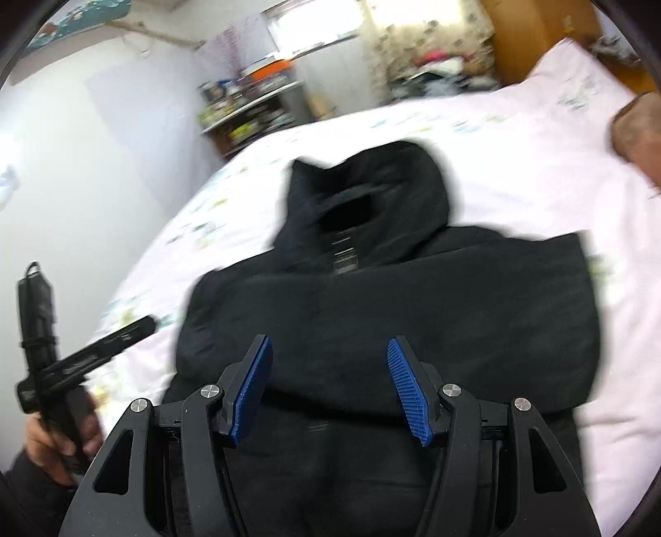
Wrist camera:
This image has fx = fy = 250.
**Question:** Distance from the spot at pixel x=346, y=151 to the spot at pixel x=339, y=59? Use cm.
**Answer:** 142.0 centimeters.

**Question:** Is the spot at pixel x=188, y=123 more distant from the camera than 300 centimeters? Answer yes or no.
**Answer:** No.

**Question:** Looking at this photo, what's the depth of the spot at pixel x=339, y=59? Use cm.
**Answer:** 132.6 centimeters.

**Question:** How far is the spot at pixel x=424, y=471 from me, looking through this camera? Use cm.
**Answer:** 13.3 centimeters.

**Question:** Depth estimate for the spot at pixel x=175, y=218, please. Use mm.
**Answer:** 681 millimeters.

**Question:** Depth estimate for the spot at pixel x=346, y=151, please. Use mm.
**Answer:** 618 millimeters.

